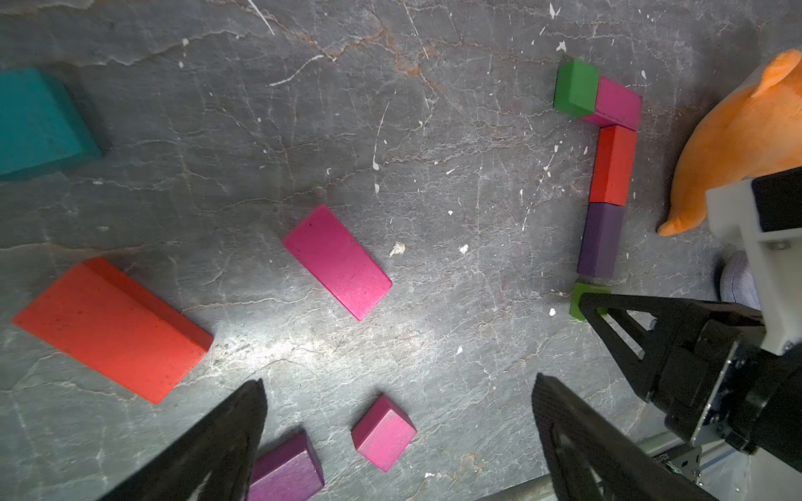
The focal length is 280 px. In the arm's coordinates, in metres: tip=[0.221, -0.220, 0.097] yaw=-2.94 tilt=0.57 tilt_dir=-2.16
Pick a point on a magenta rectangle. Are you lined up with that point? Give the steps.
Magenta rectangle: pixel (337, 262)
Going straight down, the gripper lands at: (343, 318)
Offset right in the picture: about -0.006 m
Offset up in the picture: about 0.035 m
Picture right, in the arm's axes = (cos(yaw), sin(yaw)) = (cos(-2.94), sin(-2.94)) = (-0.980, -0.200)
Picture up, in the arm's axes = (-sin(yaw), cos(yaw)) = (0.200, -0.980)
Move = offset right * picture right + offset up * picture up = -0.006 * (-0.980, -0.200) + 0.035 * (0.200, -0.980) = (0.013, -0.033) m
Goal = tip + move = (0.221, -0.220) + (0.013, -0.033) = (0.234, -0.253) m
Distance to move = sqrt(0.013^2 + (-0.033)^2) = 0.035 m
Lined up (within 0.02 m)? 0.035 >= 0.02, so no
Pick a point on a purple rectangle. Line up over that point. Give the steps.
Purple rectangle: pixel (286, 470)
Going straight down, the gripper lands at: (343, 318)
Offset right in the picture: about -0.035 m
Offset up in the picture: about -0.071 m
Picture right, in the arm's axes = (cos(yaw), sin(yaw)) = (cos(-2.94), sin(-2.94)) = (-0.980, -0.200)
Picture up, in the arm's axes = (-sin(yaw), cos(yaw)) = (0.200, -0.980)
Move = offset right * picture right + offset up * picture up = -0.035 * (-0.980, -0.200) + (-0.071) * (0.200, -0.980) = (0.020, 0.077) m
Goal = tip + move = (0.221, -0.220) + (0.020, 0.077) = (0.241, -0.143) m
Distance to move = sqrt(0.020^2 + 0.077^2) = 0.080 m
Already lined up (within 0.02 m)? 0.080 >= 0.02, so no
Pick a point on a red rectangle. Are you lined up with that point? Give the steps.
Red rectangle: pixel (113, 327)
Going straight down, the gripper lands at: (343, 318)
Offset right in the picture: about -0.100 m
Offset up in the picture: about 0.014 m (measured parallel to the ground, though from here the point appears below the landing spot)
Picture right, in the arm's axes = (cos(yaw), sin(yaw)) = (cos(-2.94), sin(-2.94)) = (-0.980, -0.200)
Picture up, in the arm's axes = (-sin(yaw), cos(yaw)) = (0.200, -0.980)
Move = offset right * picture right + offset up * picture up = -0.100 * (-0.980, -0.200) + 0.014 * (0.200, -0.980) = (0.101, 0.006) m
Goal = tip + move = (0.221, -0.220) + (0.101, 0.006) = (0.322, -0.214) m
Distance to move = sqrt(0.101^2 + 0.006^2) = 0.101 m
Lined up (within 0.02 m)? 0.101 >= 0.02, so no
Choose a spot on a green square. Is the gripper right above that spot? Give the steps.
Green square: pixel (575, 86)
Going straight down, the gripper lands at: (343, 318)
Offset right in the picture: about 0.169 m
Offset up in the picture: about 0.147 m
Picture right, in the arm's axes = (cos(yaw), sin(yaw)) = (cos(-2.94), sin(-2.94)) = (-0.980, -0.200)
Picture up, in the arm's axes = (-sin(yaw), cos(yaw)) = (0.200, -0.980)
Move = offset right * picture right + offset up * picture up = 0.169 * (-0.980, -0.200) + 0.147 * (0.200, -0.980) = (-0.136, -0.178) m
Goal = tip + move = (0.221, -0.220) + (-0.136, -0.178) = (0.085, -0.398) m
Distance to move = sqrt((-0.136)^2 + (-0.178)^2) = 0.224 m
Lined up (within 0.02 m)? 0.224 >= 0.02, so no
